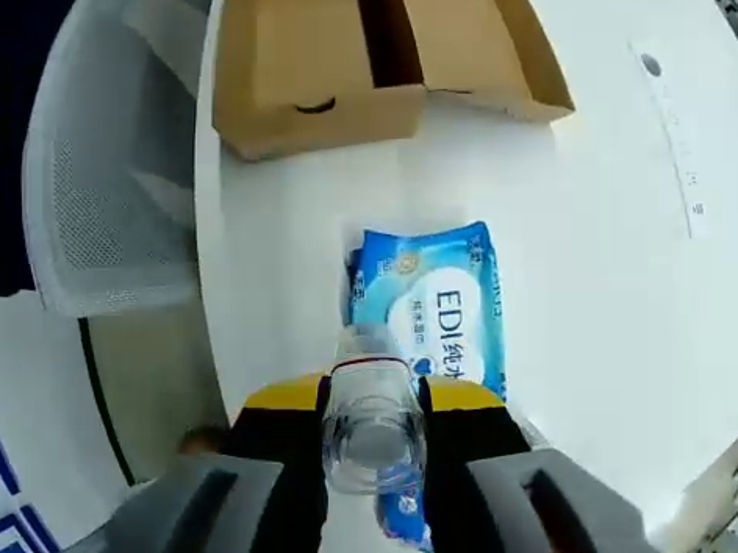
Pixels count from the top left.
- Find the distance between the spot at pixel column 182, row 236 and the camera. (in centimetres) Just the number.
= 29.2
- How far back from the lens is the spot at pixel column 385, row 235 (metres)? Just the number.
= 0.239
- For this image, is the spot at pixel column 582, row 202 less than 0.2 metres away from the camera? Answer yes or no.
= no
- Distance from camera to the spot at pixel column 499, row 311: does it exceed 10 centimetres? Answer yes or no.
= yes
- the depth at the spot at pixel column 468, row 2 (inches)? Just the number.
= 9.1
